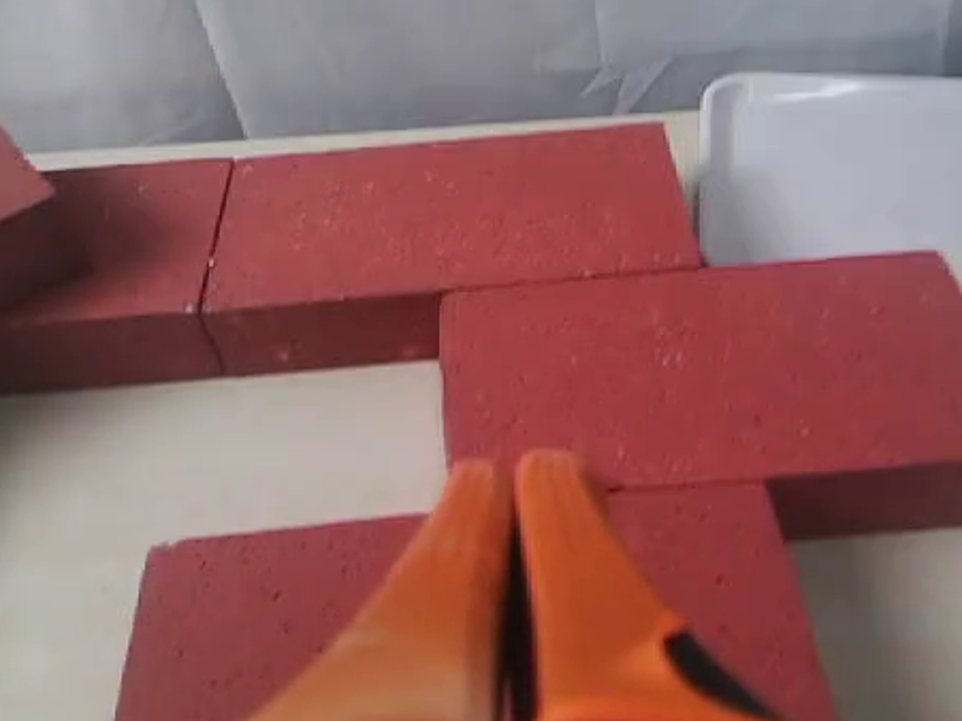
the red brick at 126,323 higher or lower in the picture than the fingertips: higher
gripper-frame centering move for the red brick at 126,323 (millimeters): left 182 / down 130
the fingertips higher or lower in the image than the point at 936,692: higher
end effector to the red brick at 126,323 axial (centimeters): 35.4
